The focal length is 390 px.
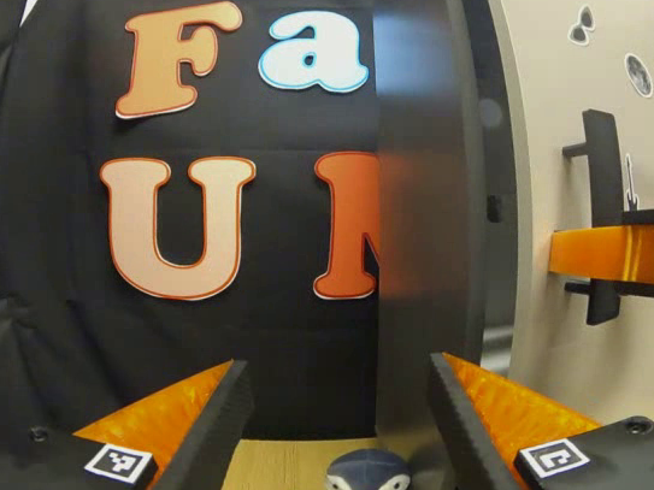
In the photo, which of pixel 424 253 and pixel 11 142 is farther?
pixel 11 142

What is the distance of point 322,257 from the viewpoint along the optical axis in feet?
2.226

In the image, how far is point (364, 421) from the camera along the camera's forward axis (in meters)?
0.718

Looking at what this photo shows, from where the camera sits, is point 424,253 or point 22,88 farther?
point 22,88

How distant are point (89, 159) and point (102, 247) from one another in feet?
0.684

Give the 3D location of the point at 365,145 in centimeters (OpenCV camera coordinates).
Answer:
(7.1, -20.6, 67.8)

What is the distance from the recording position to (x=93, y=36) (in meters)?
0.662

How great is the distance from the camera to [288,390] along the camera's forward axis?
0.712m

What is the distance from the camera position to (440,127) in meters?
0.314

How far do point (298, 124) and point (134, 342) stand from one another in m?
0.602

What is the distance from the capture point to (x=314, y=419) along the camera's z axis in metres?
0.721

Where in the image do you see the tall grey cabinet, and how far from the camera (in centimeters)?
[414, 232], 41.1 centimeters

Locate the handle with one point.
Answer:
(605,172)

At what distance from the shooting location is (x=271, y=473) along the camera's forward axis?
0.604 meters

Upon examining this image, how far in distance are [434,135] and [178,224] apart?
1.689 feet

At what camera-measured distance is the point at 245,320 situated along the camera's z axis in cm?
69.5

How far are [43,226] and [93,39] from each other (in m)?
0.513

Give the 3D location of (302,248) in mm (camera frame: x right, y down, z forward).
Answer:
(-42, 8, 678)

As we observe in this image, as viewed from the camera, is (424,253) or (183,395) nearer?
(183,395)
